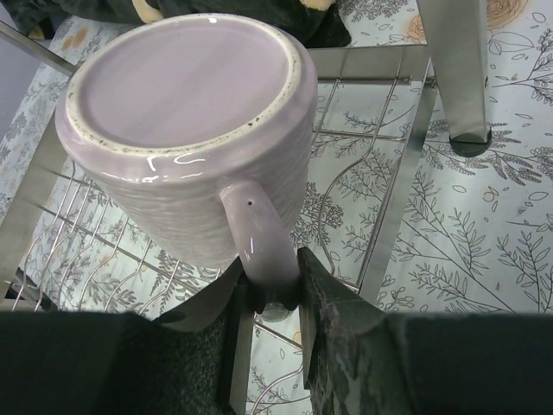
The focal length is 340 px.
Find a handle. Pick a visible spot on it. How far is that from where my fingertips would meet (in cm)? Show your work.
Where the fingertips would meet: pixel (278, 253), depth ≈ 14.9 cm
Handle: pixel (260, 247), depth ≈ 10.3 cm
Forward = object depth - fingertip depth = 10.3 - 14.9 = -4.6 cm
Right of the fingertips ≈ -0.5 cm
Down from the fingertips ≈ -0.8 cm
Total distance = sqrt(forward^2 + right^2 + down^2) = sqrt((-4.6)^2 + (-0.5)^2 + (-0.8)^2) = 4.7 cm
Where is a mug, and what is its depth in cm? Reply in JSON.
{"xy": [186, 130], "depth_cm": 10.5}
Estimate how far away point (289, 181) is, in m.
0.13
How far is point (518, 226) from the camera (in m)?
0.19
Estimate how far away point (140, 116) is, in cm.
11.0
